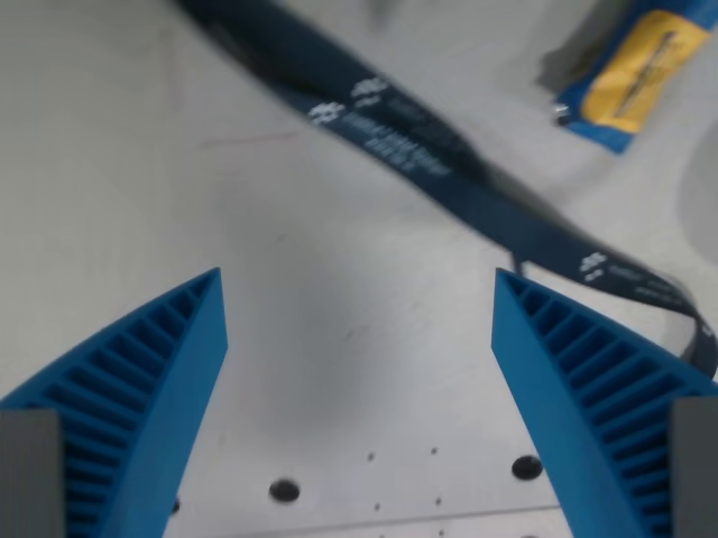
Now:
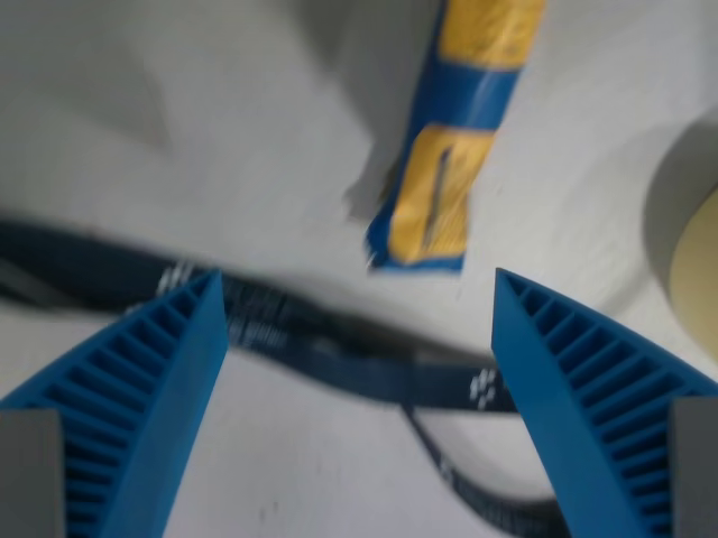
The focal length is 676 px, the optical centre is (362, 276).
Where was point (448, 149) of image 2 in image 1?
[672, 32]
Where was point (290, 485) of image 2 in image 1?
[385, 314]
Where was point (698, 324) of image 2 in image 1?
out of view
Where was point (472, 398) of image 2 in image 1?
[582, 270]
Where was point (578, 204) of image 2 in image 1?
out of view
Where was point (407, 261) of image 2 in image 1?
[595, 122]
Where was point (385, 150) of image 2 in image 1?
[591, 28]
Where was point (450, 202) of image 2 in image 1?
[654, 80]
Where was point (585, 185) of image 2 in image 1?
out of view
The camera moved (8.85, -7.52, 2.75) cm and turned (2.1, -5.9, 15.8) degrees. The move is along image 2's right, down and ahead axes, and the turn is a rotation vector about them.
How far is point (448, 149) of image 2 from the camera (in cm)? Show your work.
Same point in image 1: (672, 32)
Lens distortion: small
With the camera's turn undone = (672, 32) rotated by (-2.1, 5.9, -15.8) degrees = (675, -39)
Parallax in x = 675 - 448 = 227 px
Pixels from centre = 675 - 362 = 313 px
Depth = (focal length * move right - pixels from centre * move ahead) / parallax = (676 * 8.85 - 313 * 2.75) / 227 = (5982.6 - 860.75) / 227 = 5121.85 / 227 = 22.6 cm
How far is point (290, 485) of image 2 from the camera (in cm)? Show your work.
Same point in image 1: (385, 314)
Lens distortion: small
With the camera's turn undone = (385, 314) rotated by (-2.1, 5.9, -15.8) degrees = (468, 322)
Parallax in x = 468 - 290 = 178 px
Pixels from centre = 468 - 362 = 106 px
Depth = (focal length * move right - pixels from centre * move ahead) / parallax = (676 * 8.85 - 106 * 2.75) / 178 = (5982.6 - 291.5) / 178 = 5691.1 / 178 = 32.0 cm
